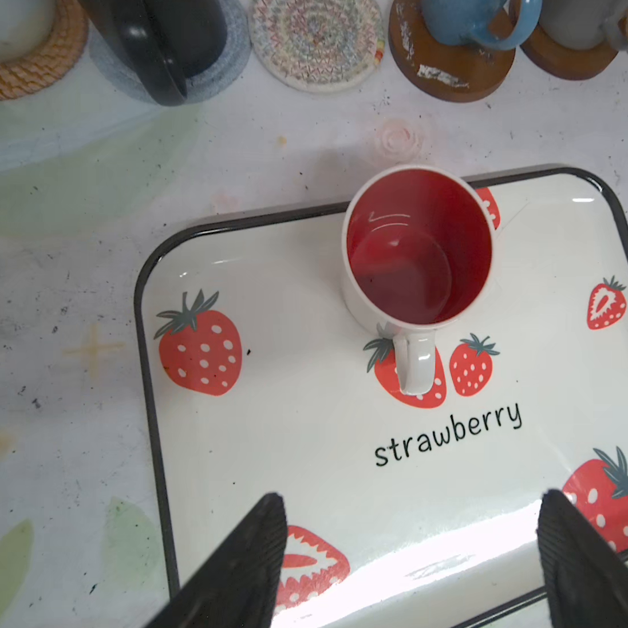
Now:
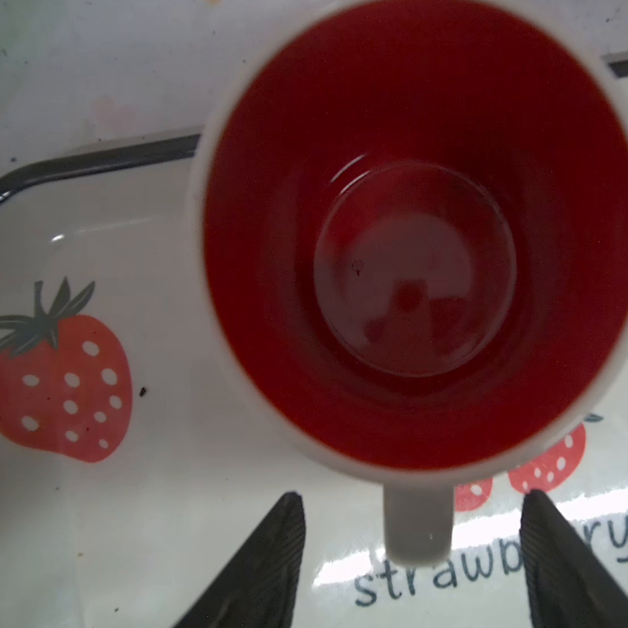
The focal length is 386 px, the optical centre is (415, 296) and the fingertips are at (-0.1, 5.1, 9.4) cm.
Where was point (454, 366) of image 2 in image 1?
[424, 321]
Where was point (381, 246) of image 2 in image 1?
[380, 267]
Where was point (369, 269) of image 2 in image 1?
[375, 279]
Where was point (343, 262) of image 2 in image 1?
[362, 275]
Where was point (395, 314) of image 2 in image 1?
[390, 301]
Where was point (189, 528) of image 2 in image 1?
[276, 429]
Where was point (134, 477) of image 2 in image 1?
[242, 402]
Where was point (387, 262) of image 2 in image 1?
[384, 275]
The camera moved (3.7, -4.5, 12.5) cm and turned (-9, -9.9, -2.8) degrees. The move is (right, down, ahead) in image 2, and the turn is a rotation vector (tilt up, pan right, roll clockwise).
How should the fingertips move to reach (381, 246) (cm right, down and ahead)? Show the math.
Same point in image 1: (380, 267)
Lens distortion: small
Without the rotation = (380, 267) rotated by (9, 9.9, 2.8) degrees = (450, 205)
Parallax in x = 450 - 381 = 69 px
Pixels from centre = 450 - 415 = 35 px
Depth = (focal length × move right - pixels from centre × move ahead) / parallax = (386 × 3.7 - 35 × 12.5) / 69 = (1428.2 - 437.5) / 69 = 990.7 / 69 = 14.4 cm
Right of the camera = (x - centre x) × depth / focal length = (381 - 415) × 14.4 / 386 = -1.3 cm
Down from the camera = (y - centre y) × depth / focal length = (246 - 296) × 14.4 / 386 = -1.9 cm
From the fingertips = (right, down, depth) - fingertips = (-1.3, -1.9, 14.4) - (-0.1, 5.1, 9.4) = (-1.2, -7.0, 5.0) cm
Between the fingers? no
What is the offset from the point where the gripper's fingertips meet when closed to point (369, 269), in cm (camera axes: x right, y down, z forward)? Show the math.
Same point in image 1: (375, 279)
Lens distortion: small
Without the rotation = (375, 279) rotated by (9, 9.9, 2.8) degrees = (444, 217)
Parallax in x = 444 - 369 = 75 px
Pixels from centre = 444 - 415 = 29 px
Depth = (focal length × move right - pixels from centre × move ahead) / parallax = (386 × 3.7 - 29 × 12.5) / 75 = (1428.2 - 362.5) / 75 = 1065.7 / 75 = 14.2 cm
Right of the camera = (x - centre x) × depth / focal length = (369 - 415) × 14.2 / 386 = -1.7 cm
Down from the camera = (y - centre y) × depth / focal length = (269 - 296) × 14.2 / 386 = -1.0 cm
From the fingertips = (right, down, depth) - fingertips = (-1.7, -1.0, 14.2) - (-0.1, 5.1, 9.4) = (-1.6, -6.1, 4.8) cm
Between the fingers? no
